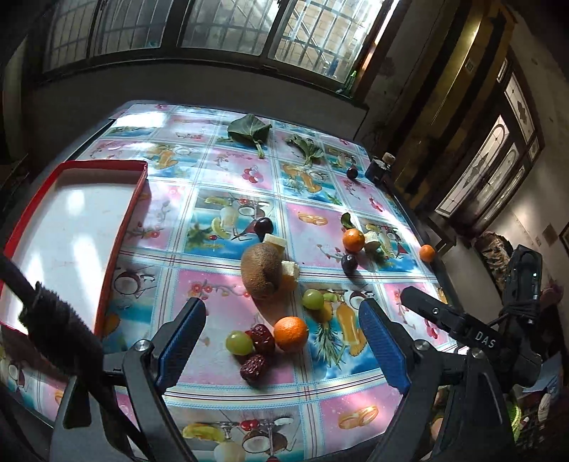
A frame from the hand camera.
Question: Pick the bigger one in real life: the green grape or the kiwi.
Answer: The kiwi.

Question: To end up at the red-rimmed tray at pixel (121, 227), should the kiwi be nudged left or right?
Answer: Left.

Question: Left or right: which way does the green grape travel to reach the red-rimmed tray at pixel (121, 227) in this shot?
Answer: Left.

